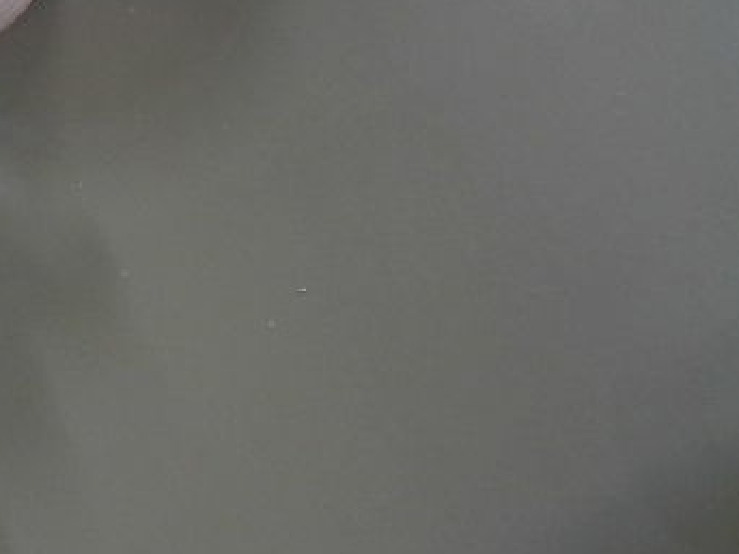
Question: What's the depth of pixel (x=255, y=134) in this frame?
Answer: 49.6 cm

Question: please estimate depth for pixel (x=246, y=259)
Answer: 48.7 cm

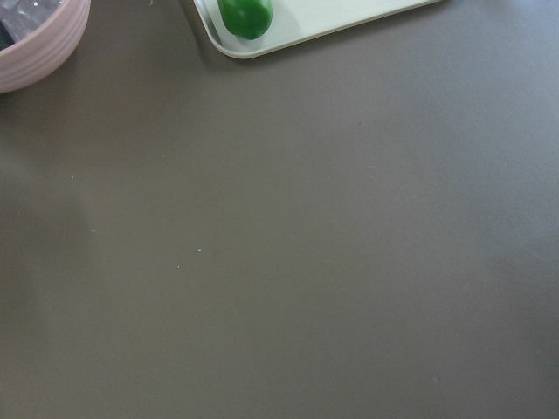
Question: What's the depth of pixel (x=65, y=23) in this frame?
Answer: 29.9 cm

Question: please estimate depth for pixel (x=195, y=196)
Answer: 35.9 cm

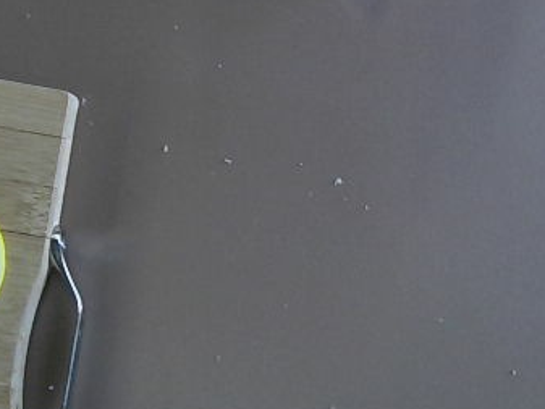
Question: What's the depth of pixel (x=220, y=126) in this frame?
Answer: 34.4 cm

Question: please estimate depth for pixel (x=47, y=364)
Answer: 34.0 cm

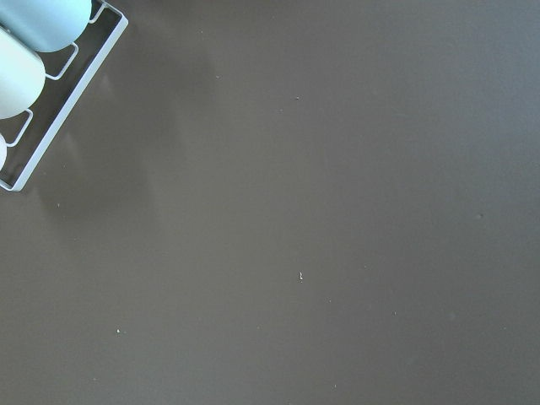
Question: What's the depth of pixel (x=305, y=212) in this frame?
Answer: 42.1 cm

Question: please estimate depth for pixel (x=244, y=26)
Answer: 42.5 cm

